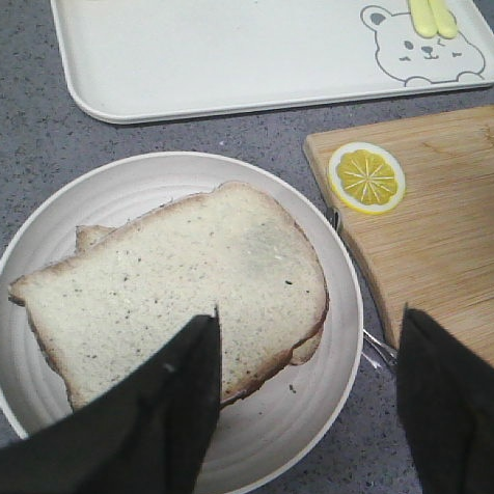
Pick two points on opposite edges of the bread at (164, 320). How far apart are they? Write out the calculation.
Physical size: about 13.6 cm
Endpoints: (59, 373), (310, 247)
Size in the image = sqrt((310 - 59)^2 + (373 - 247)^2) = 281 px
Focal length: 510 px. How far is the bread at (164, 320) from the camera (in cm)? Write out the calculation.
Distance = focal length * physical size / size in the image = 510 * 13.6 / 281 = 24.7 cm
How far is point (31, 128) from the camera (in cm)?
33.6
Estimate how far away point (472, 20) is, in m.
0.503
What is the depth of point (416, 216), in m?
0.361
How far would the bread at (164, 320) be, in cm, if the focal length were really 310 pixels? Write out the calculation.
Distance = focal length * physical size / size in the image = 310 * 13.6 / 281 = 15.0 cm
